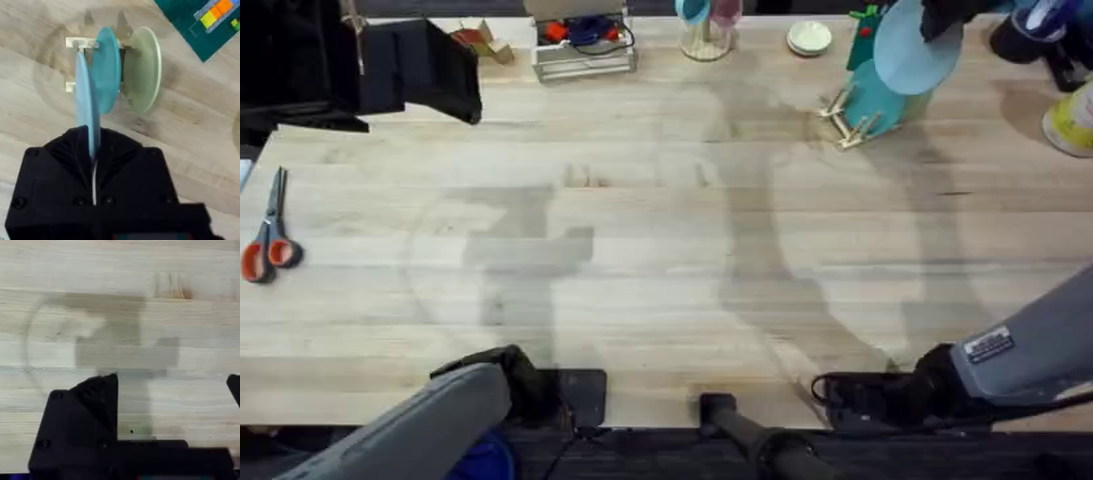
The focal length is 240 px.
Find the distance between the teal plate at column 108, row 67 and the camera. 30.6 centimetres from the camera.
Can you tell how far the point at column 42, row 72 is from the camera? Roughly 37.3 centimetres from the viewpoint.
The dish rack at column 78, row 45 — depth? Around 35.7 centimetres.
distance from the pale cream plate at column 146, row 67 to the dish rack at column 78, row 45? roughly 11.0 centimetres
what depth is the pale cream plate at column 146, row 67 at 32.2 centimetres or so.
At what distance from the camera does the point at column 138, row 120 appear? Estimated at 43.2 centimetres.
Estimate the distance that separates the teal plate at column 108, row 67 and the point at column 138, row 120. It's about 15.0 centimetres.
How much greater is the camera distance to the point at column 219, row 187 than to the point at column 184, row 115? Depth difference is 7.0 centimetres.
